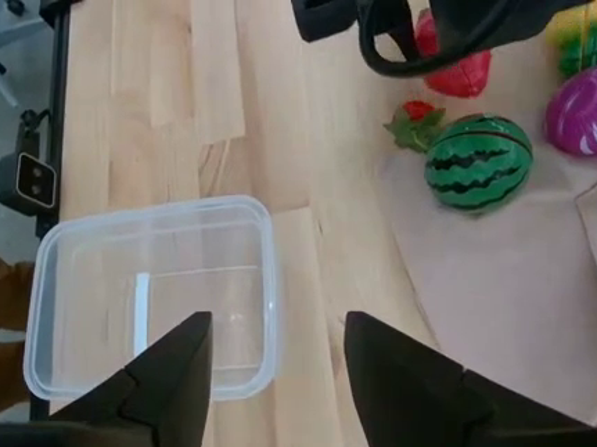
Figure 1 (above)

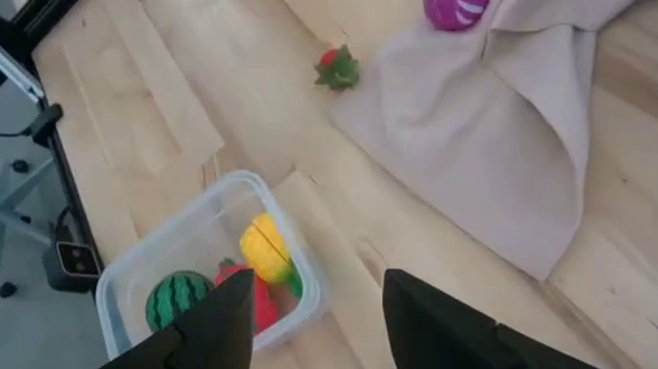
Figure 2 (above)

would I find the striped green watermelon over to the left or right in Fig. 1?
right

